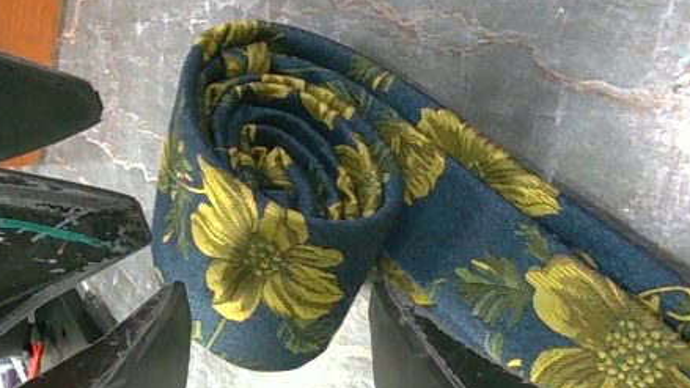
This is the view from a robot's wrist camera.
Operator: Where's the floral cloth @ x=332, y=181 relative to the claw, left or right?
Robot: Right.
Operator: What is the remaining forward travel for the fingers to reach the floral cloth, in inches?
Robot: 1 inch.
